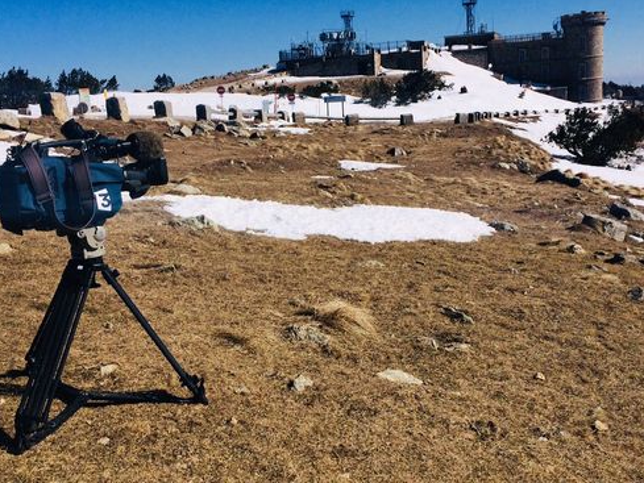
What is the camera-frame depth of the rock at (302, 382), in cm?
557.0
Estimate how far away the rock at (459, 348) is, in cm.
687.9
